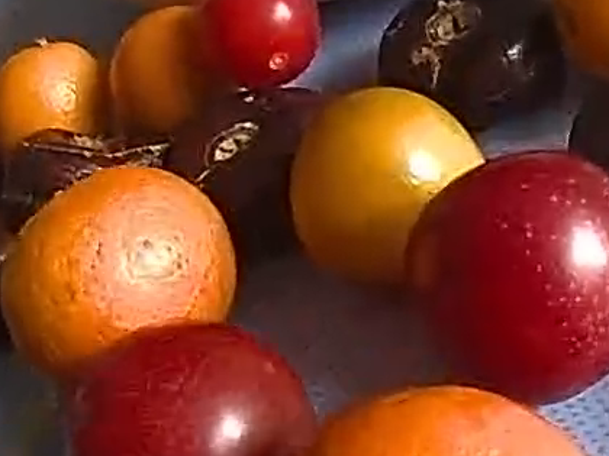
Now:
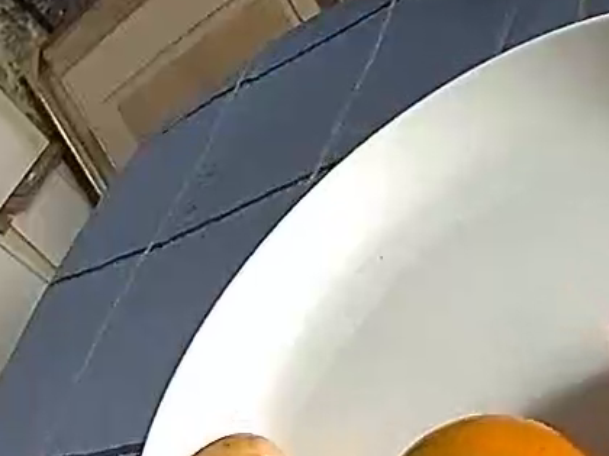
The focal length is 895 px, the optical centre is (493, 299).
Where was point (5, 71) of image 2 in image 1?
out of view
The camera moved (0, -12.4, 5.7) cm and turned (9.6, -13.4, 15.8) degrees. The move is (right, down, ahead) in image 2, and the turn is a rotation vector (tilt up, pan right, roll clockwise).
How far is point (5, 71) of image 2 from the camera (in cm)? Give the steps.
In image 1: out of view, so can't triangulate
Depth by eye ≈ 142.3 cm
